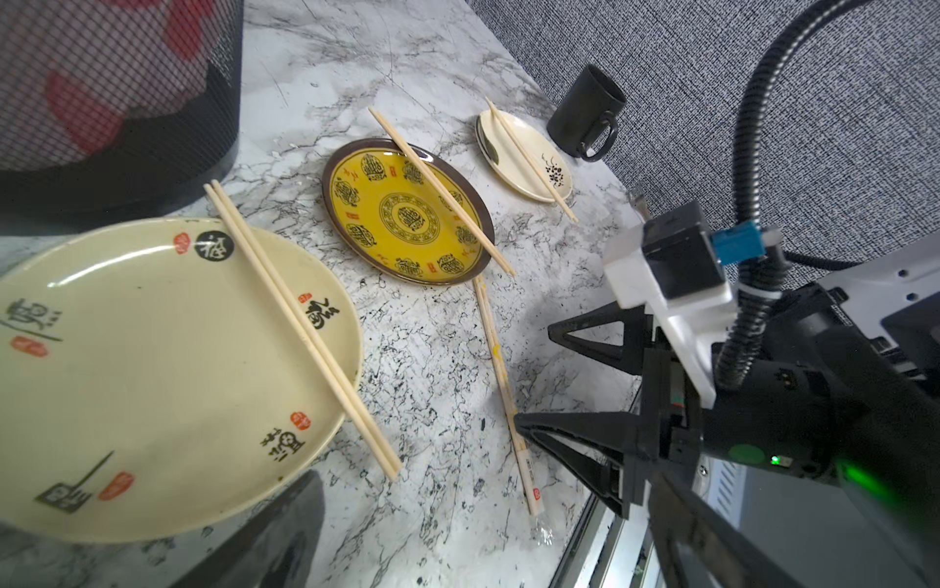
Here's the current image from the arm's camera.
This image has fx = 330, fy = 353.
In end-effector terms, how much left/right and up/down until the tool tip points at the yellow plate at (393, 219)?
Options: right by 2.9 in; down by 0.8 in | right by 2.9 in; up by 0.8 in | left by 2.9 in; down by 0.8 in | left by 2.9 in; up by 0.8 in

left by 2.9 in; up by 0.8 in

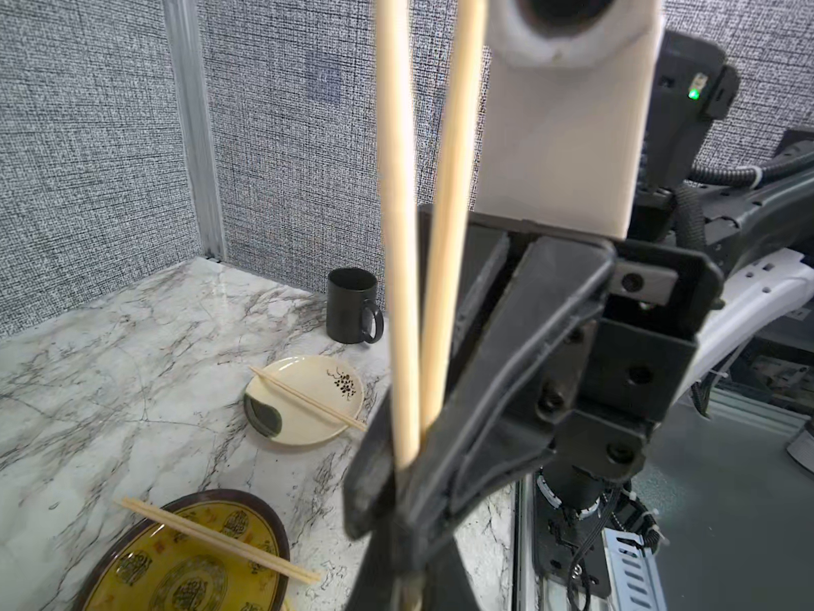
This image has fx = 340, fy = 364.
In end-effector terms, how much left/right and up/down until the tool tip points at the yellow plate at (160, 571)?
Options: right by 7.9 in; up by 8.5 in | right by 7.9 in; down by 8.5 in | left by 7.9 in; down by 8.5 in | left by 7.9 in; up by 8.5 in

left by 7.9 in; down by 8.5 in

